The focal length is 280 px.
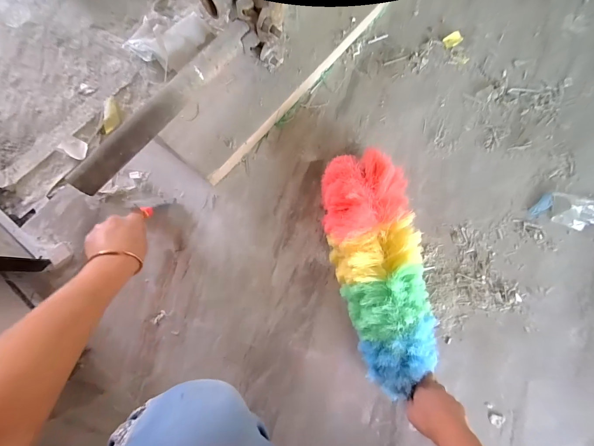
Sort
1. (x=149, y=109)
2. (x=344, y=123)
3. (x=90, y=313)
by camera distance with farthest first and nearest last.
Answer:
1. (x=344, y=123)
2. (x=149, y=109)
3. (x=90, y=313)

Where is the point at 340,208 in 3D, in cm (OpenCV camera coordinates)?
(8.1, -2.7, 52.2)

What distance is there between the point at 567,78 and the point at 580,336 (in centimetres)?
56.6

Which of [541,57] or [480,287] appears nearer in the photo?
[480,287]

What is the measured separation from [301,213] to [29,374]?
451mm

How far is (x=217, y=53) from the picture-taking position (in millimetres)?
533

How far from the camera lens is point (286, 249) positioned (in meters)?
0.580

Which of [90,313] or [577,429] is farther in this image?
[577,429]

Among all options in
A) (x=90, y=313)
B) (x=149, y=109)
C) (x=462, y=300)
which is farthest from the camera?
(x=462, y=300)

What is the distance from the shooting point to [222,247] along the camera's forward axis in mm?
575

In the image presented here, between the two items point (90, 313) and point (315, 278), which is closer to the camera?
point (90, 313)

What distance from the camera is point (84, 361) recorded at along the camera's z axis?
1.771 feet

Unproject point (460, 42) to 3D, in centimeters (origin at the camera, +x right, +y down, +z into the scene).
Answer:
(38.7, -42.9, 67.1)

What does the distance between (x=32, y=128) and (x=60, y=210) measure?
26.8 cm

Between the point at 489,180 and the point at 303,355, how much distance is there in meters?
0.536

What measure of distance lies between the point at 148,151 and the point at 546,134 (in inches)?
34.36

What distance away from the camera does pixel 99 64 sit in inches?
28.56

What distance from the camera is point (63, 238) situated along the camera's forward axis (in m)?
0.584

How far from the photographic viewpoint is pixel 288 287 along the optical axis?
56.4cm

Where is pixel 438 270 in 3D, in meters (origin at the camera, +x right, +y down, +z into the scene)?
(0.286, 0.097, 0.573)

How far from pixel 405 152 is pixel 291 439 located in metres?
0.608

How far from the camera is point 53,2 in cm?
75.3

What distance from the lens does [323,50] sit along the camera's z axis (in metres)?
0.617
